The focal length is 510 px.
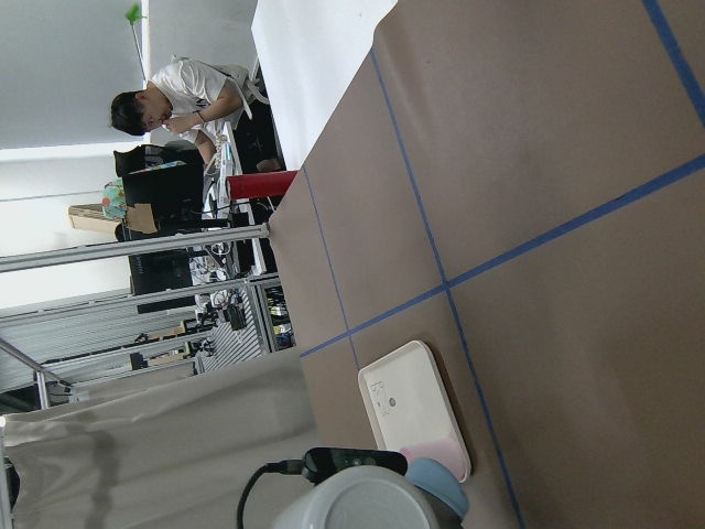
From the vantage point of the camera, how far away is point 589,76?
471 millimetres

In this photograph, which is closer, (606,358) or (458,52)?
(606,358)

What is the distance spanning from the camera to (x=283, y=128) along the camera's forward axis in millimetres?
1545

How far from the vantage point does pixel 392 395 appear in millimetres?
942

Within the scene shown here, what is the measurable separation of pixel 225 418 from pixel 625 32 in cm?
177.1

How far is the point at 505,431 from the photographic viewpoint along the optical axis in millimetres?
668

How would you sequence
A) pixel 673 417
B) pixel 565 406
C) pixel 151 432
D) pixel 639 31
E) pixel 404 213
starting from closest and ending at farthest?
1. pixel 639 31
2. pixel 673 417
3. pixel 565 406
4. pixel 404 213
5. pixel 151 432

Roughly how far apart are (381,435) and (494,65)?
72.4 cm

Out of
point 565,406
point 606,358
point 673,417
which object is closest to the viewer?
point 673,417

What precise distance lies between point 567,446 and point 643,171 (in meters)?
0.31

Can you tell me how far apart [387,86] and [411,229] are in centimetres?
22.5

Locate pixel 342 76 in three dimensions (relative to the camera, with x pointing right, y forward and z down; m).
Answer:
(-0.027, 1.148, -0.420)

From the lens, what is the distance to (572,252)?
52.2 cm

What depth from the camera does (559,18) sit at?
1.607ft

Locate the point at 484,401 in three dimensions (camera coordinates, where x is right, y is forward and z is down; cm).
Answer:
(17.9, 69.9, 19.0)

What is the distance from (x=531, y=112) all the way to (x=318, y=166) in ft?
2.02

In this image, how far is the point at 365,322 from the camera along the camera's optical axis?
3.312 ft

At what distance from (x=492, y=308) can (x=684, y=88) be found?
1.080 ft

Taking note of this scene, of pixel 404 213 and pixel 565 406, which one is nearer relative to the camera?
pixel 565 406

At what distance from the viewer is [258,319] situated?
2.07m

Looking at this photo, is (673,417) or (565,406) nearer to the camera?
(673,417)

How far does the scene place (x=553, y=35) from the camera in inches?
19.67

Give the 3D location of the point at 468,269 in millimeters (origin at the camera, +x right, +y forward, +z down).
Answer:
(154, 682, 9)
